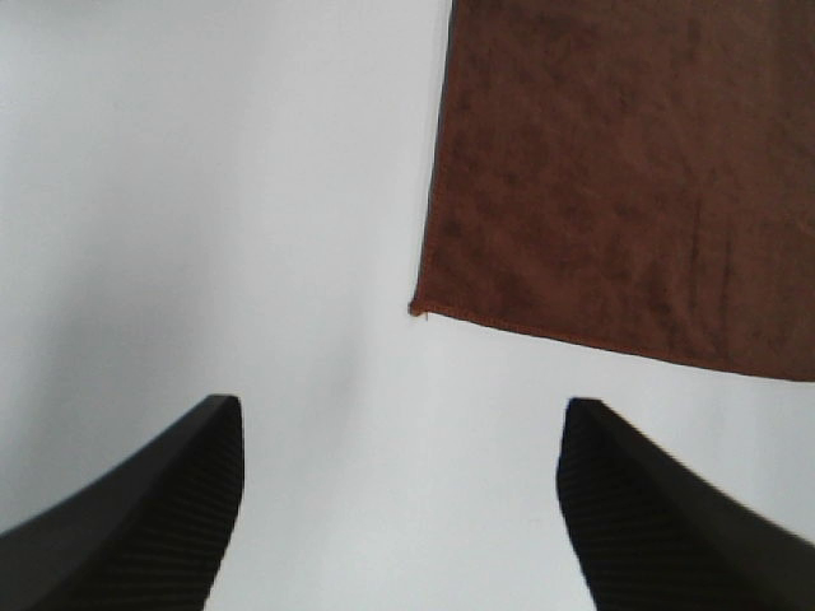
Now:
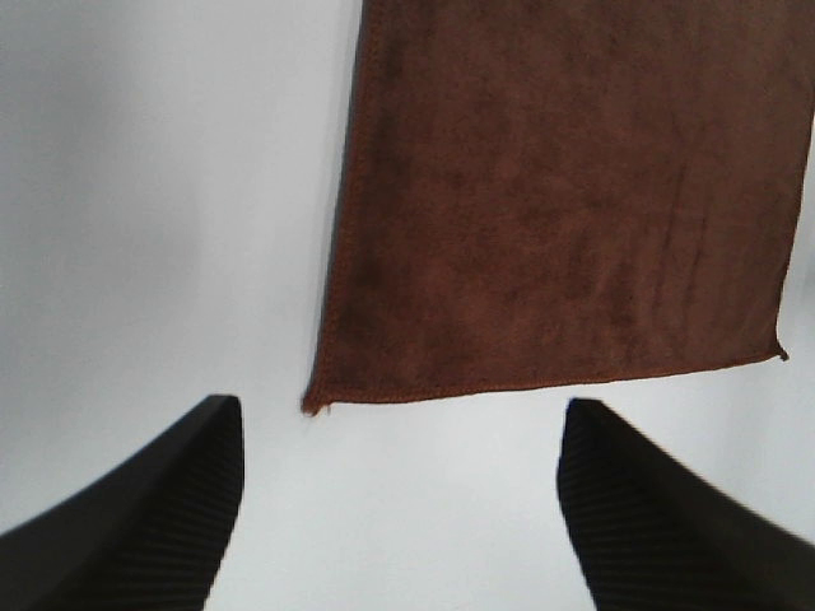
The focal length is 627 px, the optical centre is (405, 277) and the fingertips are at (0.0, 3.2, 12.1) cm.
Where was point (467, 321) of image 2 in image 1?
[526, 277]
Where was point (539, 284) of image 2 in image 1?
[582, 263]
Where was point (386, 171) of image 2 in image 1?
[462, 164]
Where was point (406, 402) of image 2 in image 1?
[482, 326]
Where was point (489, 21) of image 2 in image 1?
[527, 84]
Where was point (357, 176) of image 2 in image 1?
[443, 164]
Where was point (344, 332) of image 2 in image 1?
[436, 264]
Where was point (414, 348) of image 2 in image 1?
[487, 287]
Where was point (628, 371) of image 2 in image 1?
[672, 354]
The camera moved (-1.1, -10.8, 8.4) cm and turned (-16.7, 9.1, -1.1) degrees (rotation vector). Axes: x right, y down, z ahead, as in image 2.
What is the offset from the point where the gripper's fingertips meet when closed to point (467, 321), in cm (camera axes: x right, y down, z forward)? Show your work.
Same point in image 1: (526, 277)
Lens distortion: small
With the camera's turn undone = (526, 277) rotated by (16.7, -9.1, 1.1) degrees = (429, 92)
Parallax in y = 92 - 321 = -229 px
Pixels from centre = 92 - 277 = -185 px
Depth = (focal length * move down - pixels from centre * move ahead) / parallax = (627 * (-10.8) - (-185) * 8.4) / (-229) = (-6771.6 - (-1554)) / (-229) = -5217.6 / (-229) = 22.8 cm
Right of the camera = (x - centre x) * depth / focal length = (467 - 405) * 22.8 / 627 = 2.3 cm
Down from the camera = (y - centre y) * depth / focal length = (321 - 277) * 22.8 / 627 = 1.6 cm
Offset = (right, down, depth) - fingertips = (2.3, 1.6, 22.8) - (0.0, 3.2, 12.1) = (2.3, -1.6, 10.7) cm
If I closed now, would that point be between the fingertips? no
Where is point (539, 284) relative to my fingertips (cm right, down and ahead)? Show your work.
Same point in image 1: (582, 263)
Lens distortion: small
With the camera's turn undone = (582, 263) rotated by (16.7, -9.1, 1.1) degrees = (486, 79)
Parallax in y = 79 - 284 = -205 px
Pixels from centre = 79 - 277 = -198 px
Depth = (focal length * move down - pixels from centre * move ahead) / parallax = (627 * (-10.8) - (-198) * 8.4) / (-205) = (-6771.6 - (-1663.2)) / (-205) = -5108.4 / (-205) = 24.9 cm
Right of the camera = (x - centre x) * depth / focal length = (539 - 405) * 24.9 / 627 = 5.3 cm
Down from the camera = (y - centre y) * depth / focal length = (284 - 277) * 24.9 / 627 = 0.3 cm
Offset = (right, down, depth) - fingertips = (5.3, 0.3, 24.9) - (0.0, 3.2, 12.1) = (5.3, -2.9, 12.8) cm
If I closed now, would that point be between the fingertips? no
